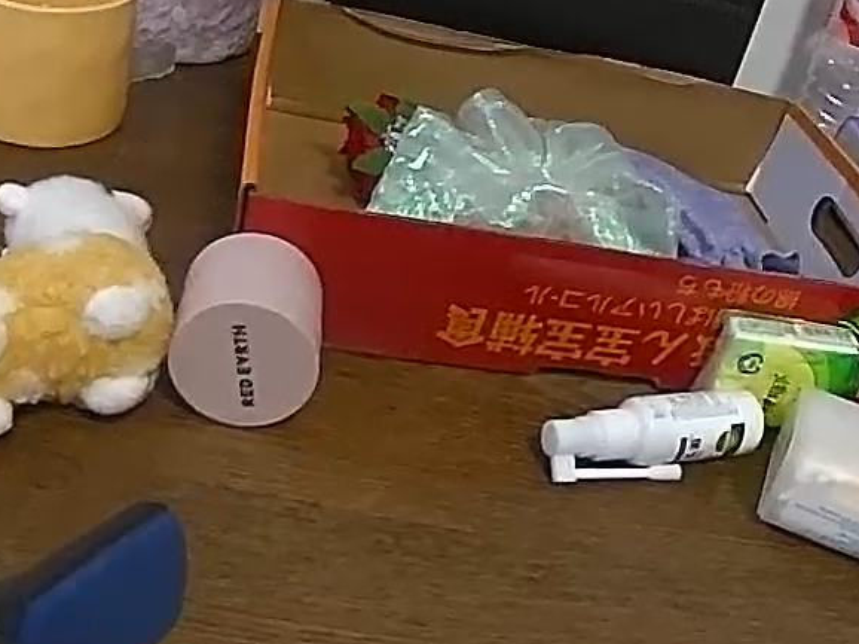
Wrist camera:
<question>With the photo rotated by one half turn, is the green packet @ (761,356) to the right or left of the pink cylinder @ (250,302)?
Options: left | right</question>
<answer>left</answer>
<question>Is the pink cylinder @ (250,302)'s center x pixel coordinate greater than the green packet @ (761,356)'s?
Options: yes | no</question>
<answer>no</answer>
